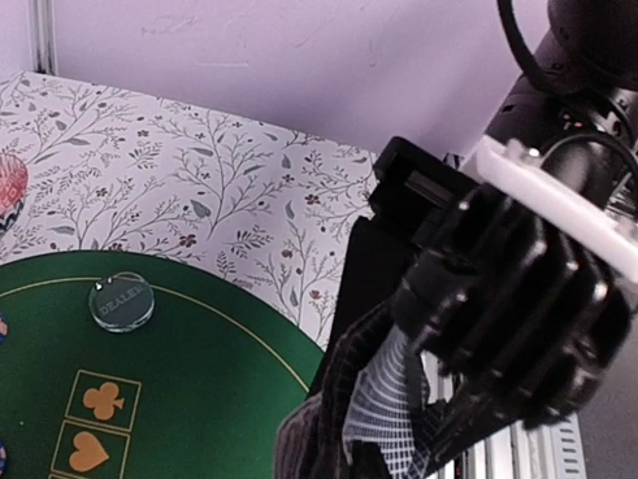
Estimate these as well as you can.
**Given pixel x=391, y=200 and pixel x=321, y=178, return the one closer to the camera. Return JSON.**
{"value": "pixel x=391, y=200"}

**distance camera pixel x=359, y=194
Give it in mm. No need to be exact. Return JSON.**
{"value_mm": 562}

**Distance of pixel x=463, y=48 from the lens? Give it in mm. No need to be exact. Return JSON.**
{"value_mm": 568}

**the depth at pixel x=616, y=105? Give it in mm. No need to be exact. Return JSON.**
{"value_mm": 127}

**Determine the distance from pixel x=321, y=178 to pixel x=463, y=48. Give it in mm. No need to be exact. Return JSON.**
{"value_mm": 278}

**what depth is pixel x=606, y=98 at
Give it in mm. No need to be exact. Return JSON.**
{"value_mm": 128}

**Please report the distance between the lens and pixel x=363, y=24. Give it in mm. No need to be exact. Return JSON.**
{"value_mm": 573}

